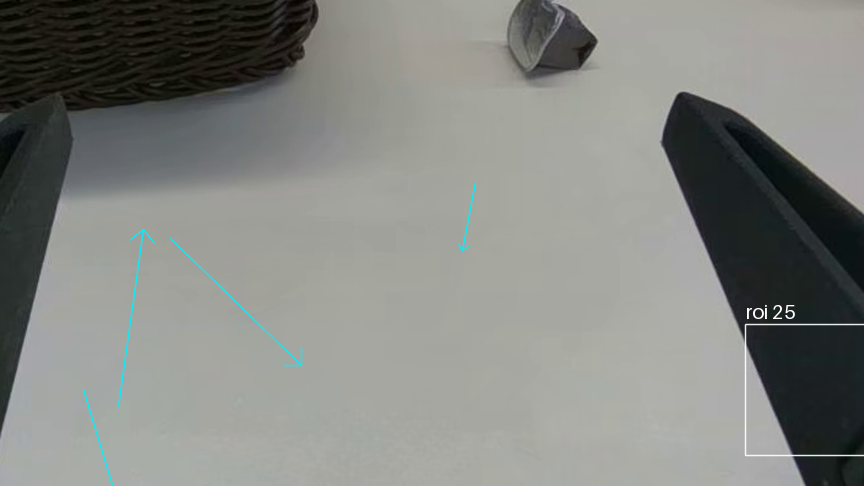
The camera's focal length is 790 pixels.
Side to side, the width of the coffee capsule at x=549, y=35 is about 3.5 centimeters.
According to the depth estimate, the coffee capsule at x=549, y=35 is 31.2 centimeters from the camera.
